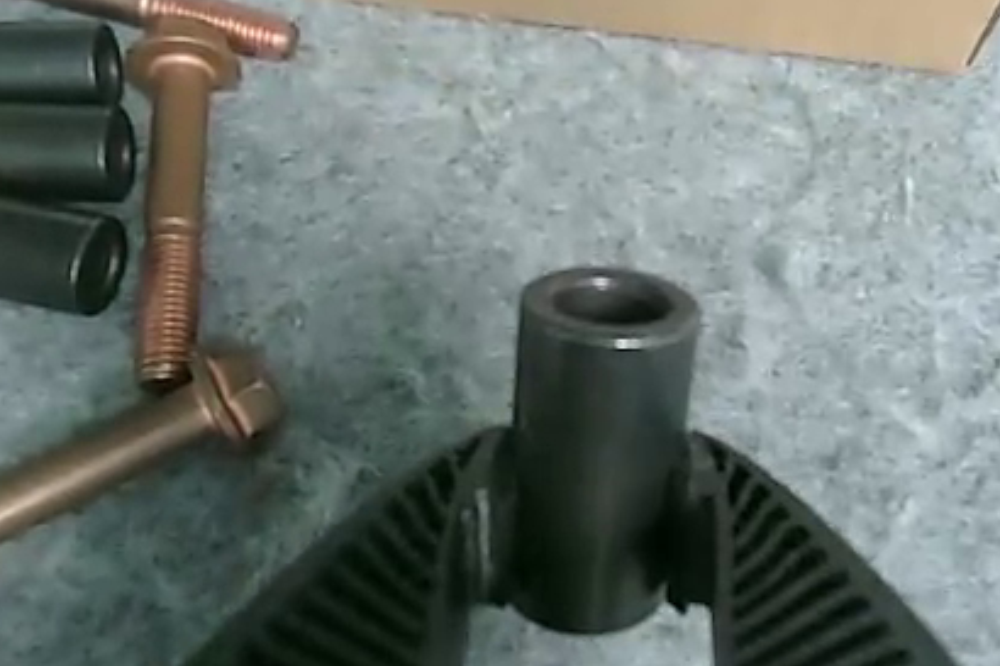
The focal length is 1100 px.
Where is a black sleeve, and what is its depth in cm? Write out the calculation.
Pixel: (610, 352)
Edge pixels: (586, 634), (612, 269)
Size in pixels = √((612 − 586)² + (634 − 269)²) = 366 px
Actual size ≈ 4.1 cm
Distance from the camera = focal length × actual size ÷ size in pixels = 1100 × 4.1 ÷ 366 = 12.3 cm
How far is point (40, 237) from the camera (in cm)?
18.6
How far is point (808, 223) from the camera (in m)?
0.229
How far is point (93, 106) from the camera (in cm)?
20.5
